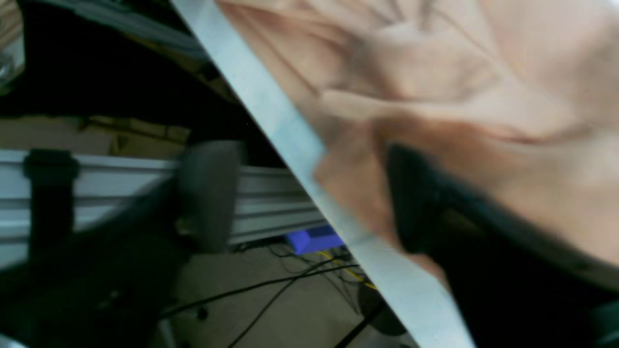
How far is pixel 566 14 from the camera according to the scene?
0.128 m

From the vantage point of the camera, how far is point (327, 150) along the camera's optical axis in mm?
209

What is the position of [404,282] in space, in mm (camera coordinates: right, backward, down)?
(66, -185, 76)

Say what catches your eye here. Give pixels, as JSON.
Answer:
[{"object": "t-shirt", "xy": [460, 73]}, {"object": "metal rail", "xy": [121, 178]}]

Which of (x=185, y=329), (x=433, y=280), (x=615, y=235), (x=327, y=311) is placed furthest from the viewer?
(x=185, y=329)

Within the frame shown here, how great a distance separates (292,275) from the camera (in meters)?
1.178

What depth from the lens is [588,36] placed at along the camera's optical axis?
12.5cm

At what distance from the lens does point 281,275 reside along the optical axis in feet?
3.987

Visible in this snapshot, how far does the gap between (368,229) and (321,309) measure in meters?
1.040

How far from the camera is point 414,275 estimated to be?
18.1 centimetres

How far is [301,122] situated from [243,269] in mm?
1295

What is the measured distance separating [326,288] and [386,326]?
0.297 m

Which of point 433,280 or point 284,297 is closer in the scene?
point 433,280

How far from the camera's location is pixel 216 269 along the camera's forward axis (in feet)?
4.877

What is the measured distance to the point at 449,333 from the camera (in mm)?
168

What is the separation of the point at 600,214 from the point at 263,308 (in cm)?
137.6

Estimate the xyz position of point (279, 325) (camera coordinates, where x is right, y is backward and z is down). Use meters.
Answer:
(-0.143, -1.223, 0.697)

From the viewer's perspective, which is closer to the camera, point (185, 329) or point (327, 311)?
point (327, 311)
